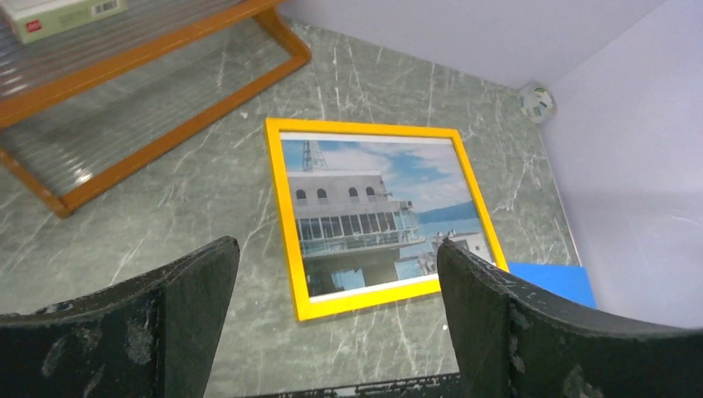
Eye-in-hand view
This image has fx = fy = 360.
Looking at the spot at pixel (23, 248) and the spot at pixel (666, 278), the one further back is the spot at pixel (666, 278).
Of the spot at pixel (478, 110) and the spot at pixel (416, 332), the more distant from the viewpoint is the spot at pixel (478, 110).
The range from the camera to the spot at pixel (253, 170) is 58.3 cm.
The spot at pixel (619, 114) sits 84.6 cm from the camera.
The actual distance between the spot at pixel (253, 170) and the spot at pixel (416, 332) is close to 37.9 cm.
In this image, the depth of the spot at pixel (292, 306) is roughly 52.6 cm.
